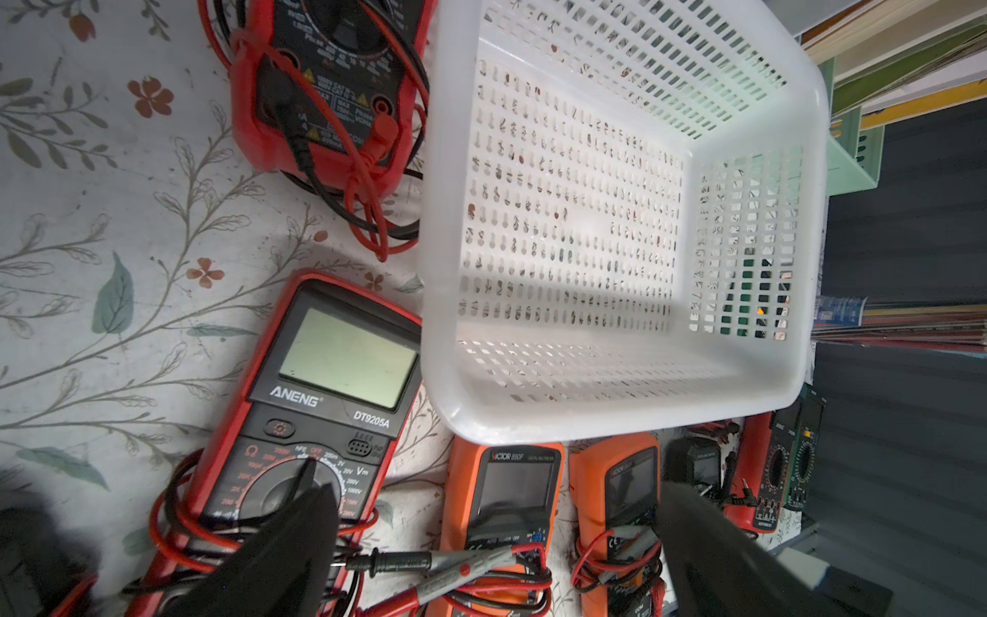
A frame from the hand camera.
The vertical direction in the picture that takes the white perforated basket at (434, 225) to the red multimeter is down.
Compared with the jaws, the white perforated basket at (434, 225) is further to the left in the image.
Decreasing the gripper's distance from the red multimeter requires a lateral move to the left.
